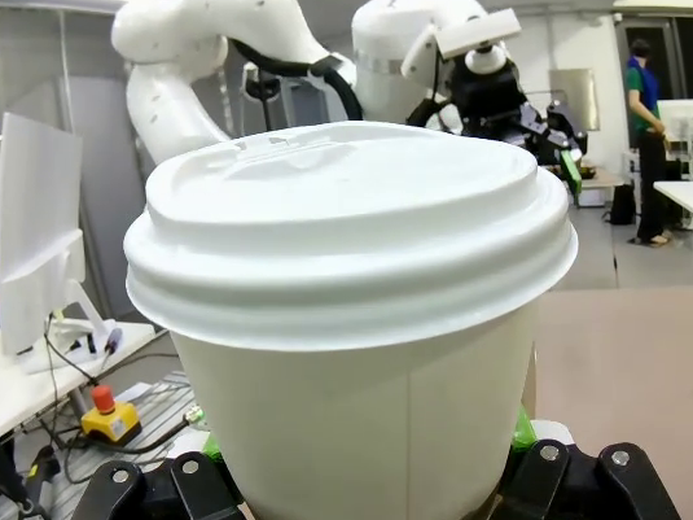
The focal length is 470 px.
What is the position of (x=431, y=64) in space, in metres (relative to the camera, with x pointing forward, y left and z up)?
(0.466, -0.091, 0.207)

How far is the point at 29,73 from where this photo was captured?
7.986 ft

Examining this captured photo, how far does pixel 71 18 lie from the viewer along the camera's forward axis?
2.691 m

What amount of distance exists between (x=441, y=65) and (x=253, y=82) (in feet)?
5.535

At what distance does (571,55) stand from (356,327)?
6.461 metres

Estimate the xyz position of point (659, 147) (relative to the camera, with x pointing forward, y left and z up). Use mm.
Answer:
(3437, -2766, 1002)

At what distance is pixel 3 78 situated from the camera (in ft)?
7.339

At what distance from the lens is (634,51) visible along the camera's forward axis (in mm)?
3332

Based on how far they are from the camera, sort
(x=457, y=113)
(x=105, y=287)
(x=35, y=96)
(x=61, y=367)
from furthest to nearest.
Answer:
(x=105, y=287) > (x=35, y=96) > (x=61, y=367) > (x=457, y=113)

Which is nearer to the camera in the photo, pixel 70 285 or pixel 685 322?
pixel 685 322

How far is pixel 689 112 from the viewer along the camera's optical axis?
368.8cm

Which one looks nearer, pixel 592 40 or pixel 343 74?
pixel 343 74

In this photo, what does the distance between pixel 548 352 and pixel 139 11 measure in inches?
29.82

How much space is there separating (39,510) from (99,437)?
23.0 centimetres

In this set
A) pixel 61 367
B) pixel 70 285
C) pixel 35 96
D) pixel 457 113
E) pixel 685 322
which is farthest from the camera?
pixel 35 96

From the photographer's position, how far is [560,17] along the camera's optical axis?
201.20 inches

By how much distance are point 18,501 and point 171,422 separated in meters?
0.364

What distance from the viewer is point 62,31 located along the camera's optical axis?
2.649 m

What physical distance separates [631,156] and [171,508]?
550.1 centimetres

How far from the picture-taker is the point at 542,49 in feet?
17.509

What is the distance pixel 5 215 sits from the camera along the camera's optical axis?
556 mm

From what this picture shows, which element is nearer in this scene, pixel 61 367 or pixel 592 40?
pixel 61 367

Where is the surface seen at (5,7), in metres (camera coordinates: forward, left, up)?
(2.095, 2.148, 1.609)
